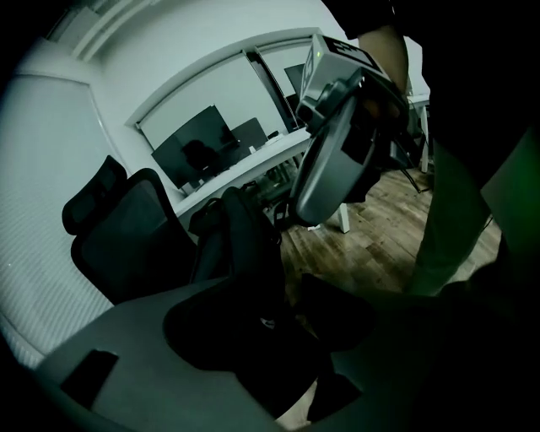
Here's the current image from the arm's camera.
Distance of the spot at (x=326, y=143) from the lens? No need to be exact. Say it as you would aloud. seventy-seven millimetres
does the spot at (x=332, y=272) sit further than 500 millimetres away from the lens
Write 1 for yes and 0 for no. 1
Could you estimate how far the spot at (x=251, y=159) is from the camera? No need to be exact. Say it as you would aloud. seven hundred thirty-three millimetres
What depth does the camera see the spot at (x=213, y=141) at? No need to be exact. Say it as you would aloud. eight hundred thirty-seven millimetres
